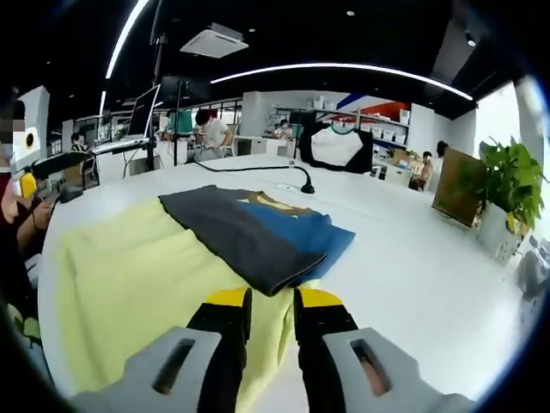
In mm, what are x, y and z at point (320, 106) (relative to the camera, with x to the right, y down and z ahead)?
(1409, -2933, 4638)

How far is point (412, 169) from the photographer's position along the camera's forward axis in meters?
2.093

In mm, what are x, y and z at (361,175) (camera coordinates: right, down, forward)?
(456, -155, 851)

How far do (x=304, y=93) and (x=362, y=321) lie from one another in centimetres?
618.2

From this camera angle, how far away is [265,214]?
31.3 centimetres

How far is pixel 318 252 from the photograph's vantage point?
8.38 inches

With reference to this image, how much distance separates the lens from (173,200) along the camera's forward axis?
315 mm

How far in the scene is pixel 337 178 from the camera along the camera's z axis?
0.704 m

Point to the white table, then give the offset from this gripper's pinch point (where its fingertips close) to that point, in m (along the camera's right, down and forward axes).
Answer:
(412, 258), offset (0.219, 0.031, 0.097)

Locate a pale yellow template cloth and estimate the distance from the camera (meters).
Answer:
[130,284], 0.132 meters

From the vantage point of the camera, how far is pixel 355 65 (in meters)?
2.487

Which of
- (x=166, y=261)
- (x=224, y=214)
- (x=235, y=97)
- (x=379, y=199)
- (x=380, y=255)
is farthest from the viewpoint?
(x=235, y=97)

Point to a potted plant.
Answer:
(502, 185)

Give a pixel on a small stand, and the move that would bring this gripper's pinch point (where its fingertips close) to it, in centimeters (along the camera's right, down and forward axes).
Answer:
(308, 188), offset (8.2, -10.2, 33.9)

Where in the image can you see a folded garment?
(249, 237)

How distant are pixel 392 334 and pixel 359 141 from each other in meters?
1.051

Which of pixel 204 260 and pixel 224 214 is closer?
pixel 204 260

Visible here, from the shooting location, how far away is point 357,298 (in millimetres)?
160

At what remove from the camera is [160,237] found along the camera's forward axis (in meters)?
0.218

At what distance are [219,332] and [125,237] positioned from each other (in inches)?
9.46

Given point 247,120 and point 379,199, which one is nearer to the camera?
point 379,199

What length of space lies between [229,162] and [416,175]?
8.769 ft
